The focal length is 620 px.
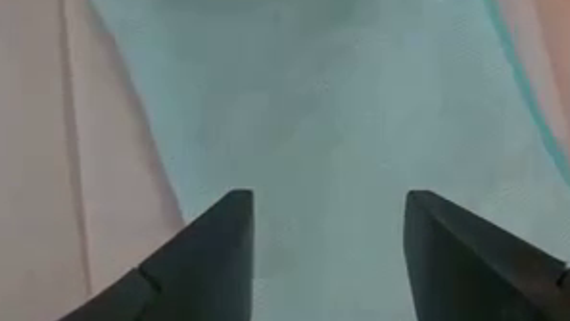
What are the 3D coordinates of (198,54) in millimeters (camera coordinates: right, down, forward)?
(-35, -43, 252)

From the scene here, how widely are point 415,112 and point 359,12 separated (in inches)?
2.00

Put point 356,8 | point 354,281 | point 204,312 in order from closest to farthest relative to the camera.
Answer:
point 204,312
point 354,281
point 356,8

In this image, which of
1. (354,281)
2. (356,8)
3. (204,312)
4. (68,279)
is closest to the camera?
(204,312)

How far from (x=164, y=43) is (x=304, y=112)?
6.4cm

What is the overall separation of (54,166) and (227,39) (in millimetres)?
85

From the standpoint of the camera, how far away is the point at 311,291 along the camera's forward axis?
248 mm

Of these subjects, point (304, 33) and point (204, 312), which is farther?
point (304, 33)

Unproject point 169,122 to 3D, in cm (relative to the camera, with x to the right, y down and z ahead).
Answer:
(-4.5, -1.5, 24.4)

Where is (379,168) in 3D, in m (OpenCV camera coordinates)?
(0.039, 0.003, 0.265)

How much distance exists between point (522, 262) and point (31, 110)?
0.655 feet

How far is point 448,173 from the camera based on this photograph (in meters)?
0.273

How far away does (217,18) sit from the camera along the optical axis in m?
0.257

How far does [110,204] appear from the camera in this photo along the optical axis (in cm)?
23.3

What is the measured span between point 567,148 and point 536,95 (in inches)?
1.11

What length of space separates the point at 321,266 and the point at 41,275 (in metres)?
0.104

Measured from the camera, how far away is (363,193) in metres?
0.261

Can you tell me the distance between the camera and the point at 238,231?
0.290 ft

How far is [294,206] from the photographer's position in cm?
25.2

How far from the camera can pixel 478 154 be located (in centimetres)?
27.9

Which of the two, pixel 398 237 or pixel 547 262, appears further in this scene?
pixel 398 237

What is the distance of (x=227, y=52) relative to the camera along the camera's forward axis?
0.839ft

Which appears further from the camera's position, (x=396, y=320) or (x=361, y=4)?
(x=361, y=4)
